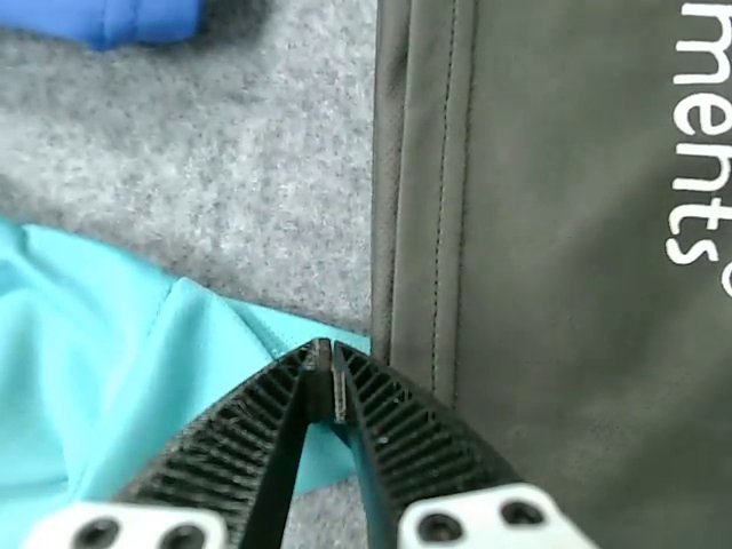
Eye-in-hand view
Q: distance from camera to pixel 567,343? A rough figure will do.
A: 0.13 m
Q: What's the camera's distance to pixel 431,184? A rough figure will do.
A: 0.13 m
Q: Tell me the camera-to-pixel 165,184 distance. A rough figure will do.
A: 0.14 m
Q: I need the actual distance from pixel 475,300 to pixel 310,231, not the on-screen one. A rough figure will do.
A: 0.05 m
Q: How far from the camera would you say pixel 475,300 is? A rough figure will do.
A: 0.13 m
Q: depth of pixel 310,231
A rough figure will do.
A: 0.14 m
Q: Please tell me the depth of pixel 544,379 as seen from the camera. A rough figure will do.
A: 0.13 m
